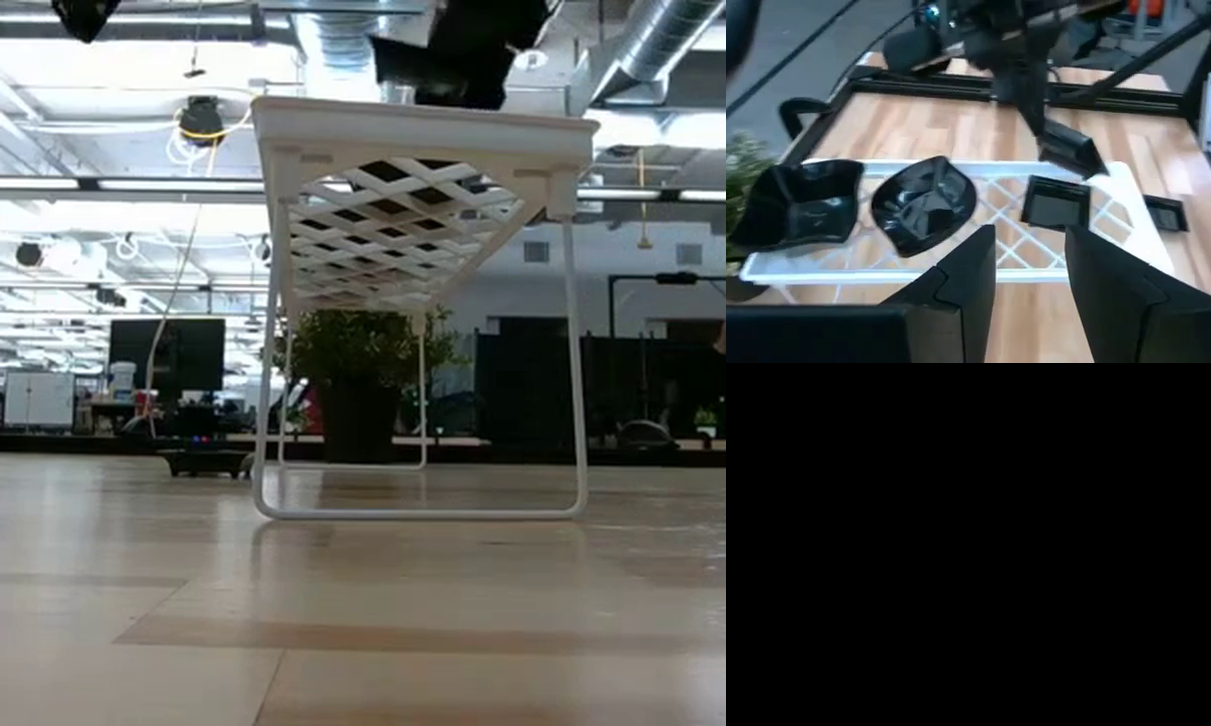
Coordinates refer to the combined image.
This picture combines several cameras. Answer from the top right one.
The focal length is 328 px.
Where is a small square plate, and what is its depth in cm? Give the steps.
Location: (1056, 200)
Edge pixels: (1025, 198), (1089, 211)
Apparent size = sqrt((1089 - 1025)**2 + (211 - 198)**2) = 65 px
Actual size ~ 6.2 cm
Distance from the camera = focal length * actual size / apparent size = 328 * 6.2 / 65 = 31.3 cm
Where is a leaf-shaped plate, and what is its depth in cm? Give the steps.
Location: (922, 204)
Edge pixels: (884, 233), (964, 174)
Apparent size = sqrt((964 - 884)**2 + (233 - 174)**2) = 99 px
Actual size ~ 8.9 cm
Distance from the camera = focal length * actual size / apparent size = 328 * 8.9 / 99 = 29.5 cm
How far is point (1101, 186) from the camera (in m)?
0.343
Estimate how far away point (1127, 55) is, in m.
2.287
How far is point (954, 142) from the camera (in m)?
0.617
